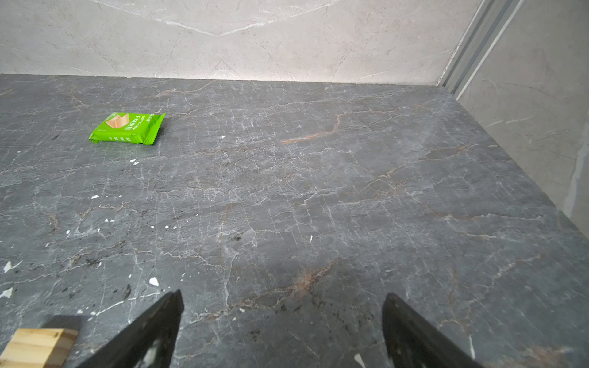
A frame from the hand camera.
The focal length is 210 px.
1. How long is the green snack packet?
7.8 cm
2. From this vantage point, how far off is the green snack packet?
26.5 cm
